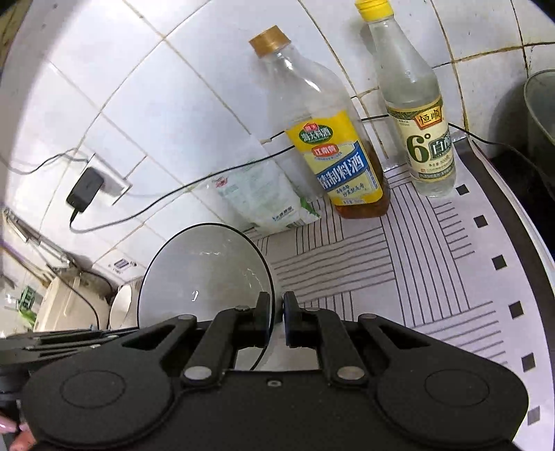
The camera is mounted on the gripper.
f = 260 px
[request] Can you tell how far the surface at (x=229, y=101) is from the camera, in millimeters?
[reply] 290
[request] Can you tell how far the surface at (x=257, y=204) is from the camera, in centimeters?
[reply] 35.5
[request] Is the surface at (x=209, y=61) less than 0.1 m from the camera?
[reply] No
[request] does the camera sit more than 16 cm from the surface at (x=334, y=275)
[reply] Yes
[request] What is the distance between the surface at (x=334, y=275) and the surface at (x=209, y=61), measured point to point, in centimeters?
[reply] 30.1
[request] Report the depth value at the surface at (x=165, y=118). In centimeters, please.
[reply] 30.5
